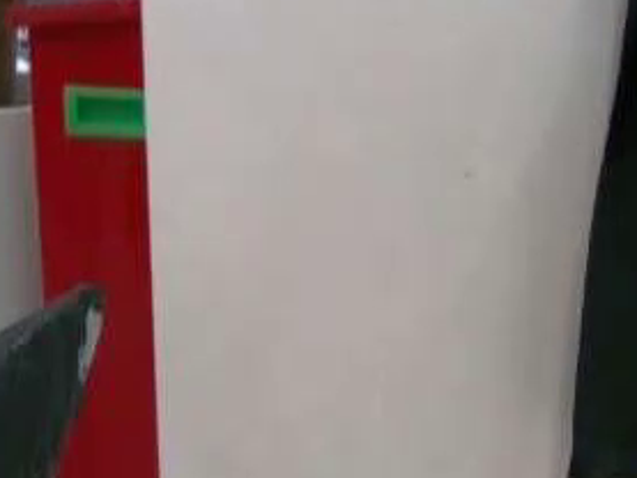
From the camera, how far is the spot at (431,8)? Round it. 61 centimetres
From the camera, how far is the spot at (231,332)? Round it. 67 centimetres
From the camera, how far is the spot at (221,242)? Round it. 66 centimetres
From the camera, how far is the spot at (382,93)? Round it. 62 centimetres
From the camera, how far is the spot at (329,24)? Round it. 62 centimetres
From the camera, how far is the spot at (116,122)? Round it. 80 centimetres
